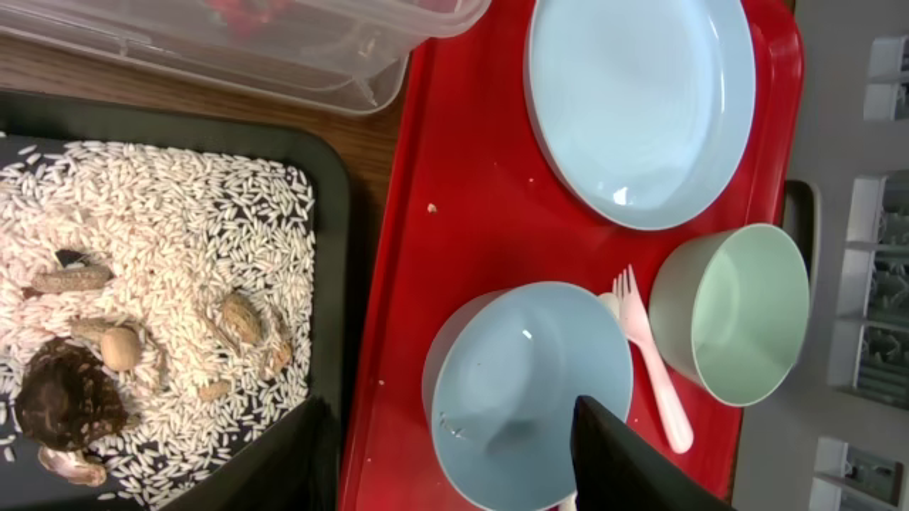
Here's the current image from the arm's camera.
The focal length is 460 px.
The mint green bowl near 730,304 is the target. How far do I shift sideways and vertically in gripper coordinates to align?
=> Right: 8.2in / down: 4.4in.
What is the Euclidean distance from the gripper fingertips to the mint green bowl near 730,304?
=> 12.9in.
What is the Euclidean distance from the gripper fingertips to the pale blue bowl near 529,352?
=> 7.3in.
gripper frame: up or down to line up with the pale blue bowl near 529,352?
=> Down.
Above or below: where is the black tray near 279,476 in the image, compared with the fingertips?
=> Below.
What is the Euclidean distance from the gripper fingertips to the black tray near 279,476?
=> 1.5in.
